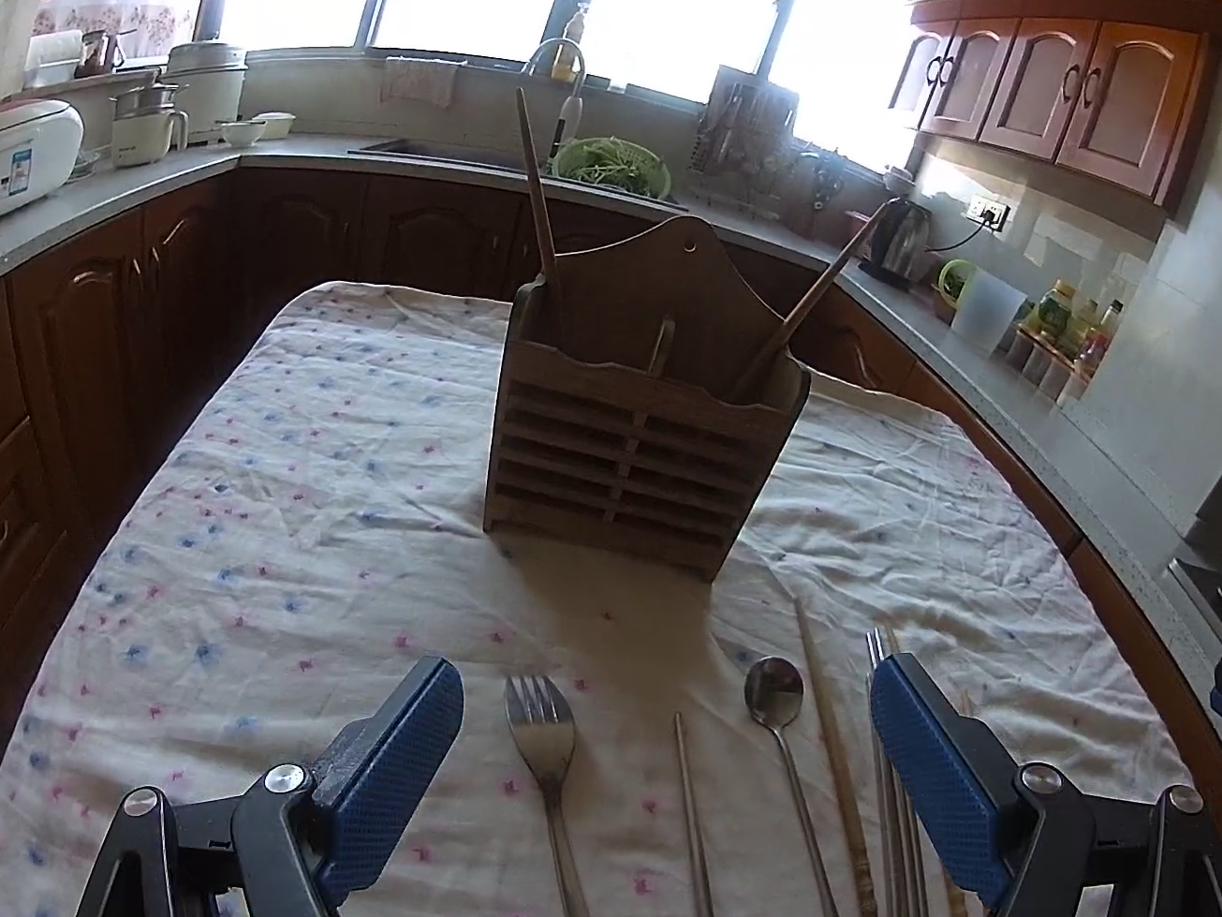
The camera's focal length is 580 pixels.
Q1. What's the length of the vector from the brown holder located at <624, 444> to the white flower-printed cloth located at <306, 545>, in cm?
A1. 17.9

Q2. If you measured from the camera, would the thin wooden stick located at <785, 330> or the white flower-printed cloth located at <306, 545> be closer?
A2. white flower-printed cloth

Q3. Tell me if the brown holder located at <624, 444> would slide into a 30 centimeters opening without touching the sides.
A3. yes

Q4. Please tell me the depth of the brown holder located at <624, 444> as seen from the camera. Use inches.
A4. 11.4

